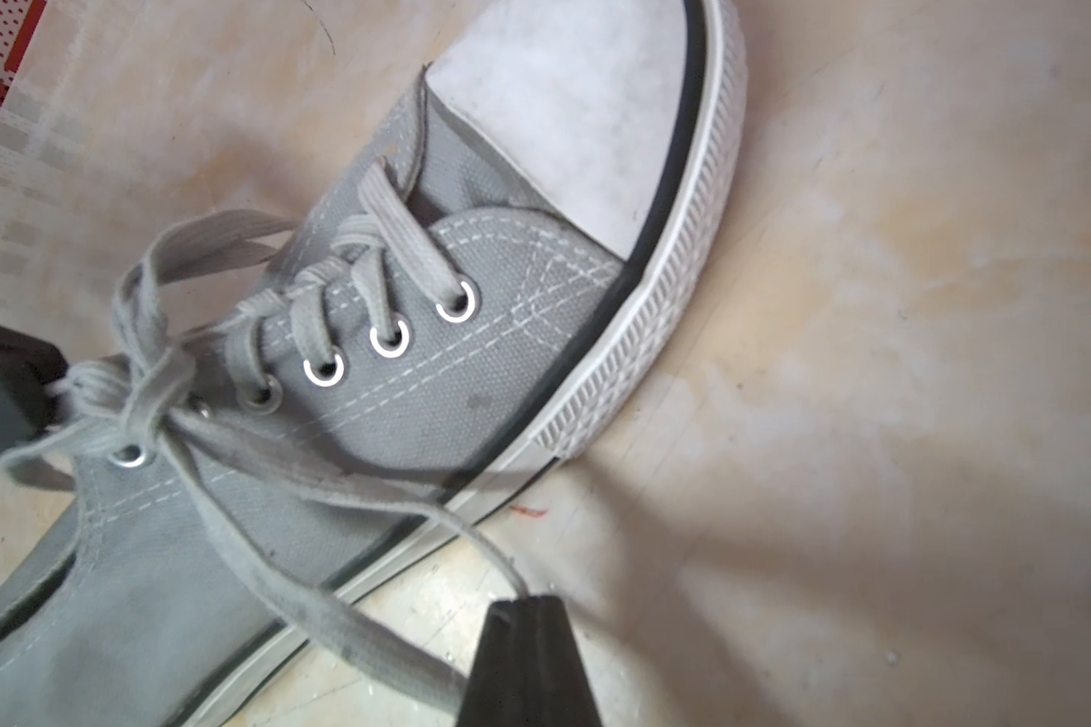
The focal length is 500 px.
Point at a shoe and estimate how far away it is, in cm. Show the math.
Pixel: (288, 445)
Opposite edges: (138, 265), (492, 511)
Span in pixels = √((492 - 138)² + (511 - 265)²) = 431 px
True span ≈ 9.1 cm
Distance = focal length · true span / span in pixels = 500 · 9.1 / 431 = 10.6 cm
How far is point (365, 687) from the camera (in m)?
0.14
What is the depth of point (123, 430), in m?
0.10
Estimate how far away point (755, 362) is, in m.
0.11
